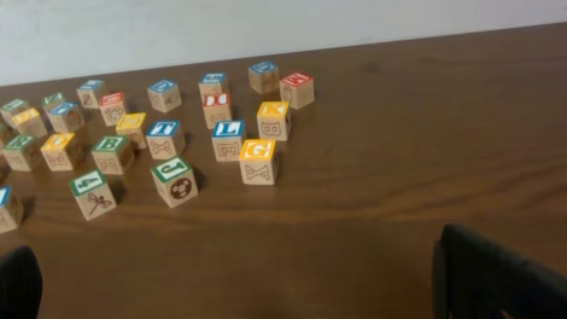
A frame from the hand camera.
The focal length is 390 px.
Query: How far do I need to slide sideways to line up with the block seen at column 173, row 173 in centimeters?
Result: 4.9 centimetres to the left
Query: What's the approach-axis offset to the block seen at column 173, row 173 from the fingertips in centimeters?
Result: ~22.7 centimetres
